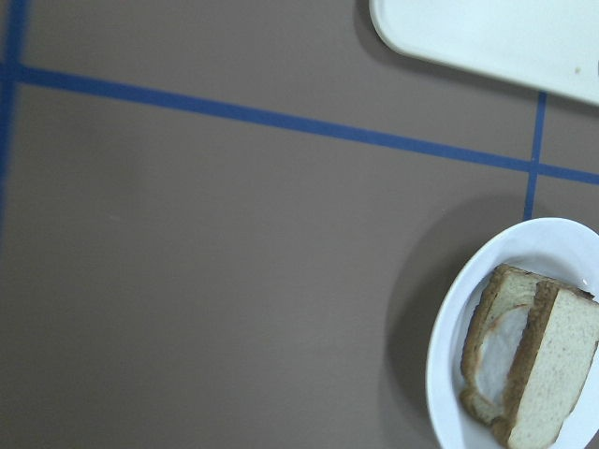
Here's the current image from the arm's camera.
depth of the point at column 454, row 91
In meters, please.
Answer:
Close to 0.342 metres.
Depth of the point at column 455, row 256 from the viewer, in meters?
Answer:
Close to 0.353 metres.
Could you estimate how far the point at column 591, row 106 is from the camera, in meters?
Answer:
Somewhere near 0.389 metres.
